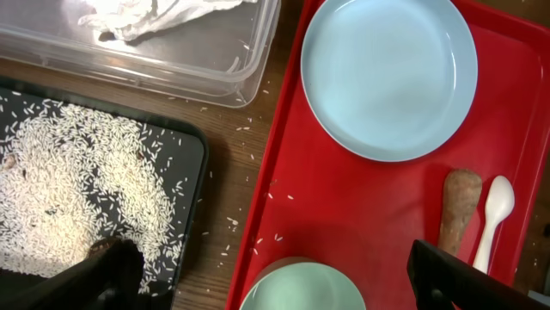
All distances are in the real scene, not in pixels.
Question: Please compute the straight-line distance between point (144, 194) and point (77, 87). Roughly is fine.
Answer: Close to 12 centimeters.

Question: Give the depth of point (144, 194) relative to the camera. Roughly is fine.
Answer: Maybe 27 centimeters.

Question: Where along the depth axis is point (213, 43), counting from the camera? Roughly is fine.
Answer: Depth: 27 centimeters.

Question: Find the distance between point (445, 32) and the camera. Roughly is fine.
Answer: 29 centimeters.

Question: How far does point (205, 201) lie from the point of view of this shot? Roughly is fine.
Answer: Estimated at 28 centimeters.

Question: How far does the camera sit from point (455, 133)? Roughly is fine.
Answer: The camera is 28 centimeters from point (455, 133).

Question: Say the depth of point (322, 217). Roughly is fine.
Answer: That's 29 centimeters.

